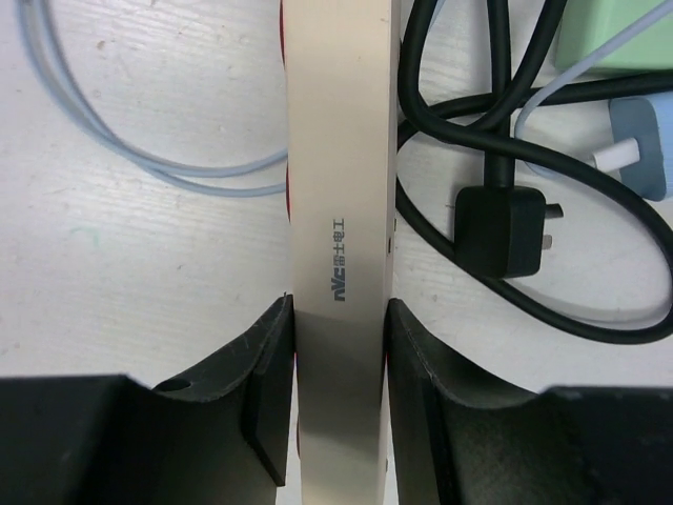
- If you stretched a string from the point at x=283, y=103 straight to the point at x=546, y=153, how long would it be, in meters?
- 0.104 m.
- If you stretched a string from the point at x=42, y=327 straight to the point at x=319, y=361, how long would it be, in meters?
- 0.161 m.
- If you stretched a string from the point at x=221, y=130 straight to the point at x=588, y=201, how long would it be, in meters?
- 0.162 m.
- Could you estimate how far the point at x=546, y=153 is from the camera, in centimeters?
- 15.2 cm.
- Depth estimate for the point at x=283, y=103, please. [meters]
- 0.169 m.
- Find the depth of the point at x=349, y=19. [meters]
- 0.104 m.
